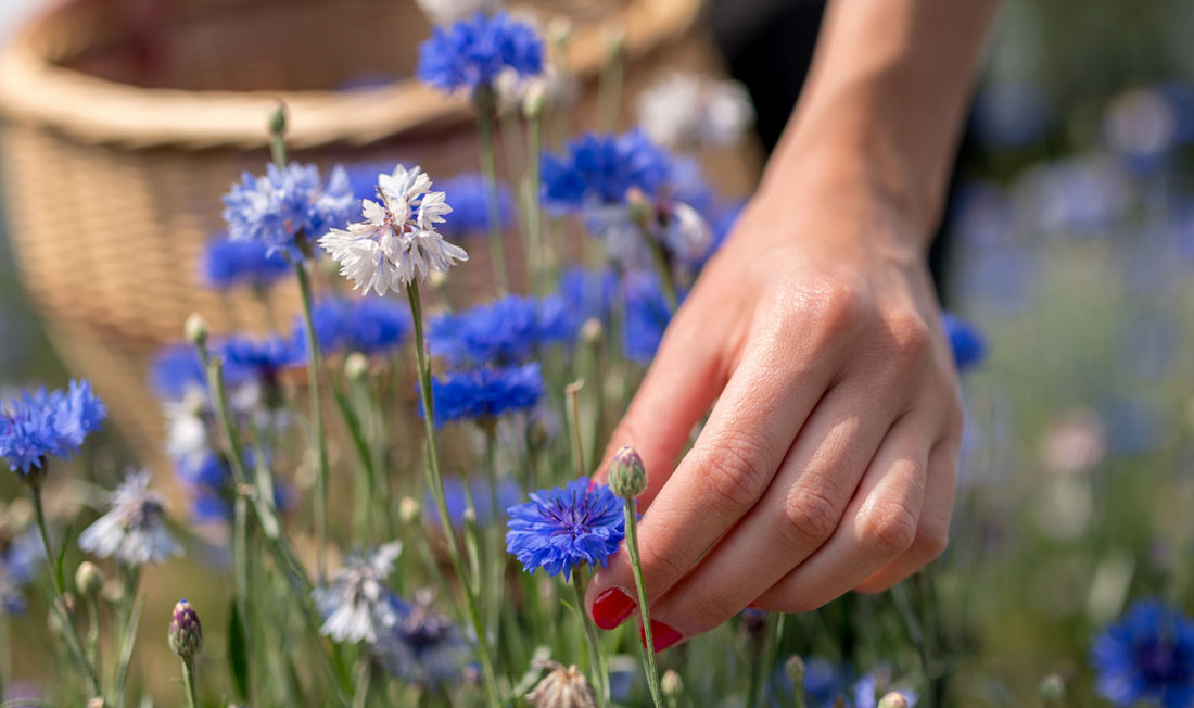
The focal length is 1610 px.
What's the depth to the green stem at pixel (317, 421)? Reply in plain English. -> 534 millimeters.
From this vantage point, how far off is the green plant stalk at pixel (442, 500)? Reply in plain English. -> About 460 millimeters from the camera.
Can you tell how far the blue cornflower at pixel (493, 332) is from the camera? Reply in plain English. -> Roughly 564 millimeters from the viewpoint.
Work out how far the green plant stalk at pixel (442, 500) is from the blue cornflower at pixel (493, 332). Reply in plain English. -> I get 115 millimeters.
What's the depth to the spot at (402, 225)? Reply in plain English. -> Maybe 414 millimeters.
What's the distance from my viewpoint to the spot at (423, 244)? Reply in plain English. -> Somewhere near 413 millimeters.
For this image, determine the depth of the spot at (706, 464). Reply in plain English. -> Maybe 447 millimeters.
